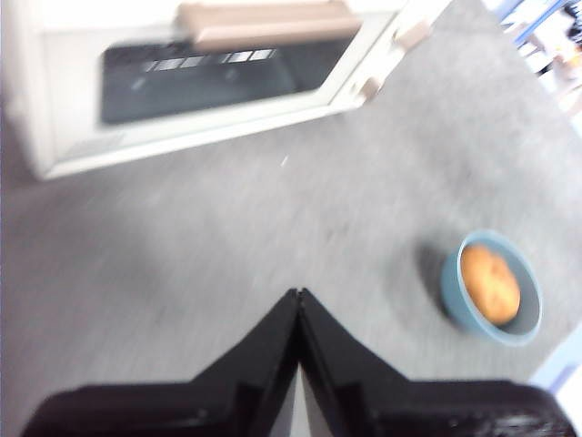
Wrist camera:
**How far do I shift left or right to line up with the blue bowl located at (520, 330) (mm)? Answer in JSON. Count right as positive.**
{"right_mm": 244}

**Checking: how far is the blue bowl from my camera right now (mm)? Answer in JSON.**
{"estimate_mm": 457}

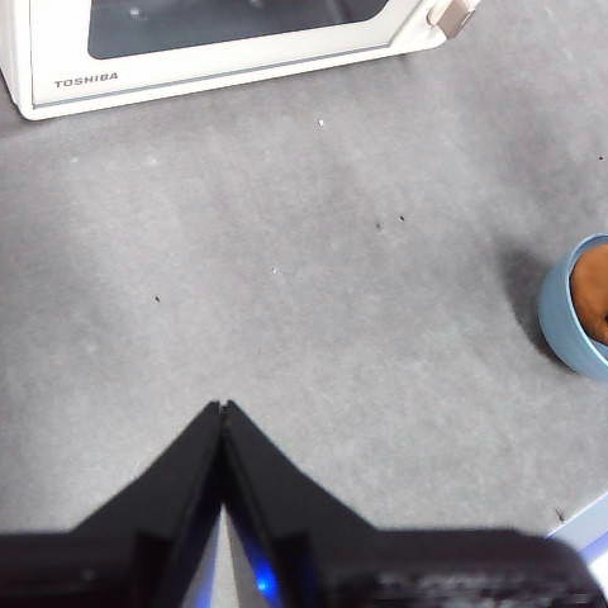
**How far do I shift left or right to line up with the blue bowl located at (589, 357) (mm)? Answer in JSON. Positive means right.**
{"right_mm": 266}

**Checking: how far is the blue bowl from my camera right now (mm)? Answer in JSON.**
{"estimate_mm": 419}

